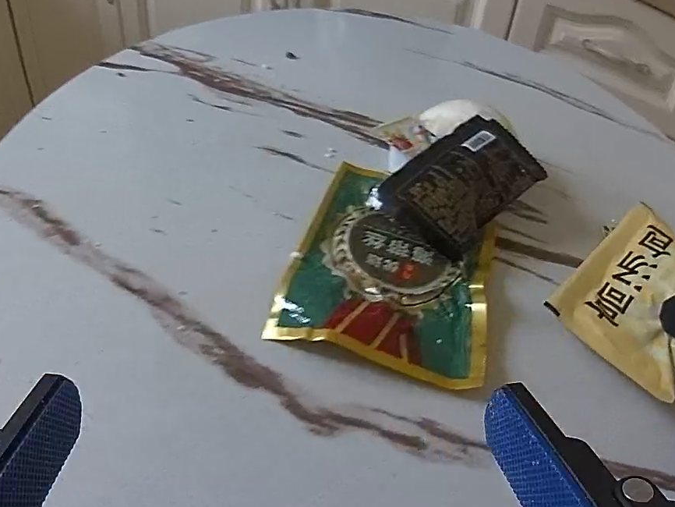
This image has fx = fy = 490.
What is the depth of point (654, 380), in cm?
16.7
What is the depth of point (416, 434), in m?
0.168
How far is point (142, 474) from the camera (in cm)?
15.4
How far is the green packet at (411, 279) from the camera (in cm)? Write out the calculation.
Physical size ≈ 8.6 cm
Opposite edges: (299, 249), (486, 300)
Size in pixels = √((486 - 299)² + (300 - 249)²) = 194 px
Depth = focal length × physical size / size in pixels = 490 × 8.6 / 194 = 21.7 cm
